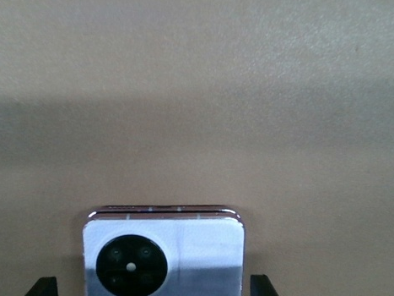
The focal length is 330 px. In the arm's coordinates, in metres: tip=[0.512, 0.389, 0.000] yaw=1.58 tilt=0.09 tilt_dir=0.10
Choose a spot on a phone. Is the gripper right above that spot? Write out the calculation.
Phone: pixel (163, 288)
Going straight down, the gripper lands at: (154, 281)
Offset right in the picture ≈ 0.006 m
Offset up in the picture ≈ 0.006 m (as if seen from straight overhead; perspective puts the point's pixel below the landing spot)
Picture right, in the arm's axes = (cos(yaw), sin(yaw)) = (cos(1.58), sin(1.58)) = (-0.009, 1.000)
Picture up, in the arm's axes = (-sin(yaw), cos(yaw)) = (-1.000, -0.009)
Move = offset right * picture right + offset up * picture up = 0.006 * (-0.009, 1.000) + 0.006 * (-1.000, -0.009) = (-0.006, 0.006) m
Target = tip + move = (0.512, 0.389) + (-0.006, 0.006) = (0.506, 0.395) m
Length of the move = sqrt((-0.006)^2 + 0.006^2) = 0.008 m
Lined up (within 0.02 m)? 0.008 < 0.02, so yes
